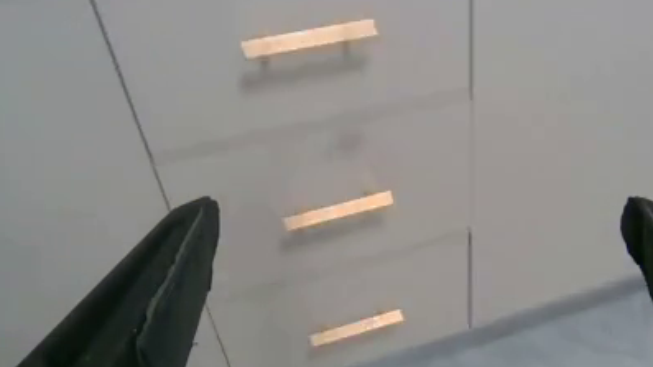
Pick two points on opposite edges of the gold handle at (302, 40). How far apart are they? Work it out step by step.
Actual size ≈ 16.3 cm
Endpoints: (243, 51), (376, 27)
Apparent size = √((376 − 243)² + (51 − 27)²) = 135 px
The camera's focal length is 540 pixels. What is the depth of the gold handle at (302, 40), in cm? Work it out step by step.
Distance = focal length × actual size ÷ apparent size = 540 × 16.3 ÷ 135 = 65.2 cm
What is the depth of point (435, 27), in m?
0.696
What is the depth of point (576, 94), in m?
0.840
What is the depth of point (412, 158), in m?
0.798
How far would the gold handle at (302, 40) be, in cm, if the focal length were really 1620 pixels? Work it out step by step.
Distance = focal length × actual size ÷ apparent size = 1620 × 16.3 ÷ 135 = 195.6 cm
